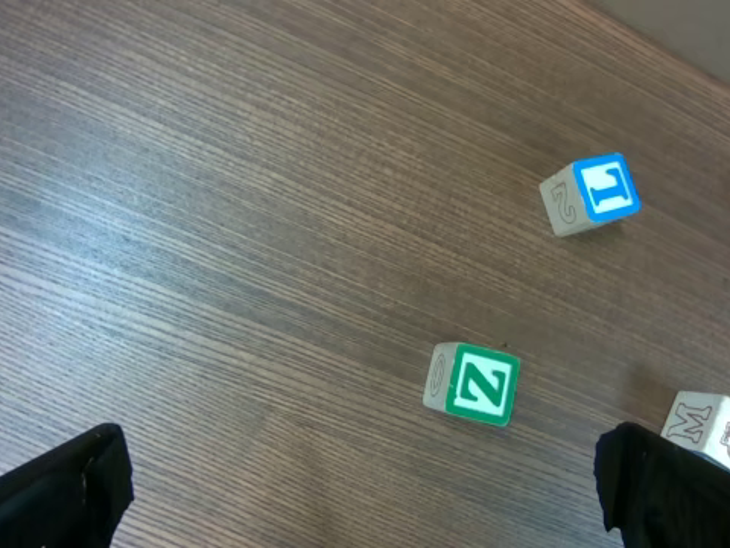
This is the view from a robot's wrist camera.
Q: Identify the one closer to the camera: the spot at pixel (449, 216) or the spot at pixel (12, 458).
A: The spot at pixel (12, 458).
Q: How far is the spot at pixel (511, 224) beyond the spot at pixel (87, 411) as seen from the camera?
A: 0.051 m.
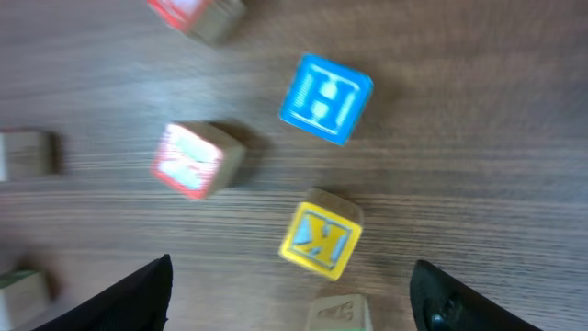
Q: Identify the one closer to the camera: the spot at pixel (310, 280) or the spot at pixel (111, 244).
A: The spot at pixel (310, 280).
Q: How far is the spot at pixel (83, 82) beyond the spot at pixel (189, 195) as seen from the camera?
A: 0.041 m.
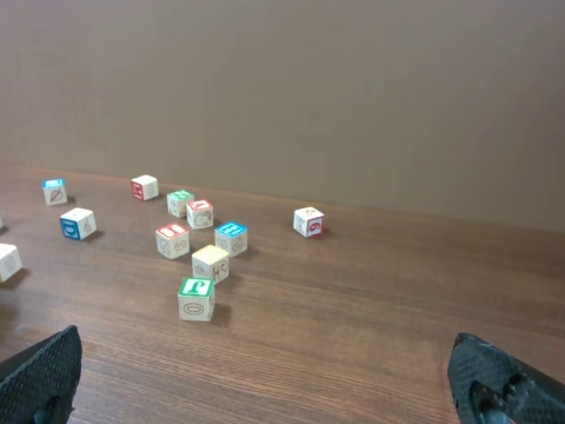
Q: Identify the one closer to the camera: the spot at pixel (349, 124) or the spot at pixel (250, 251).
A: The spot at pixel (250, 251).
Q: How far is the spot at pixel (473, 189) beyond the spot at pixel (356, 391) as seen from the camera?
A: 0.276 m.
